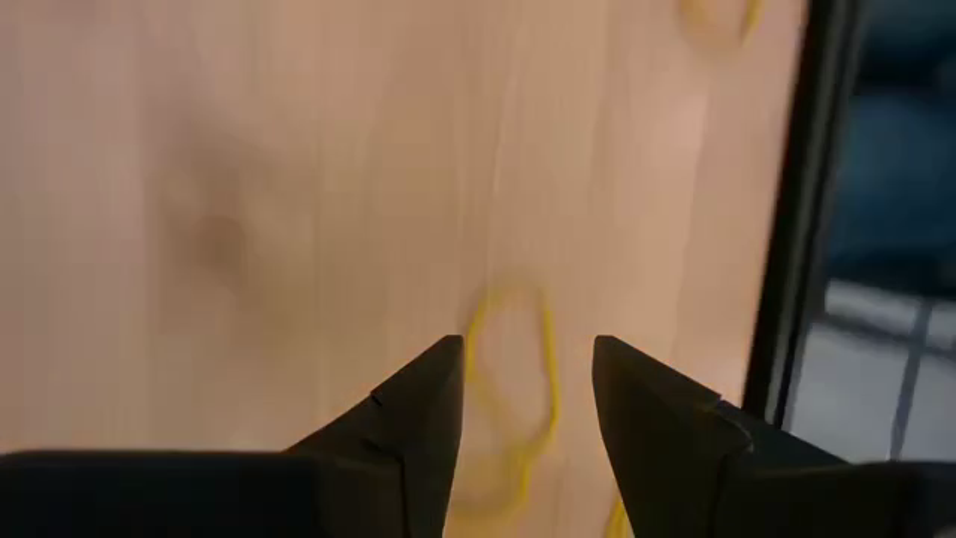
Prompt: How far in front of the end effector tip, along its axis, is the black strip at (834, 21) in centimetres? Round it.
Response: Approx. 13 cm

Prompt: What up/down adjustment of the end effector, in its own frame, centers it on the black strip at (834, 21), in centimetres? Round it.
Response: Up by 9 cm

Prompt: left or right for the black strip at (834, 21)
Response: Right

